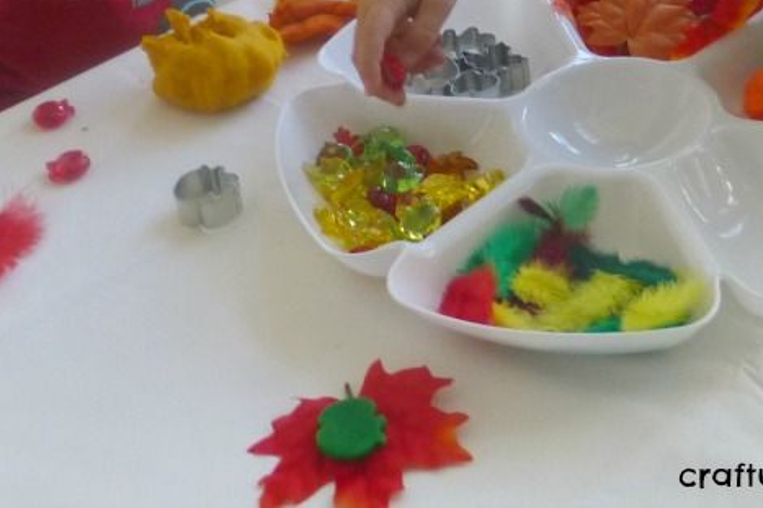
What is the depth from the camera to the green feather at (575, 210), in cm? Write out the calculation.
Edge pixels: (551, 207), (598, 207)
Actual size across the line of sight ≈ 2.6 cm
Size in pixels = 598 - 551 = 47 px
Focal length ≈ 1000 px
Depth = focal length × actual size / size in pixels = 1000 × 2.6 / 47 = 55.3 cm
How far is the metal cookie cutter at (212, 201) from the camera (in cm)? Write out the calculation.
Edge pixels: (174, 196), (242, 196)
Actual size across the line of sight ≈ 3.9 cm
Size in pixels = 242 - 174 = 68 px
Depth = focal length × actual size / size in pixels = 1000 × 3.9 / 68 = 57.4 cm
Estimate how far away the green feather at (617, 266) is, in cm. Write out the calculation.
Edge pixels: (569, 255), (675, 279)
Actual size across the line of sight ≈ 5.6 cm
Size in pixels = √((675 - 569)² + (279 - 255)²) = 109 px
Depth = focal length × actual size / size in pixels = 1000 × 5.6 / 109 = 51.4 cm
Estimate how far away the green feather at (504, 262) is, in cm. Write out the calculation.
Edge pixels: (543, 224), (497, 292)
Actual size across the line of sight ≈ 4.3 cm
Size in pixels = √((543 - 497)² + (292 - 224)²) = 82 px
Depth = focal length × actual size / size in pixels = 1000 × 4.3 / 82 = 52.4 cm
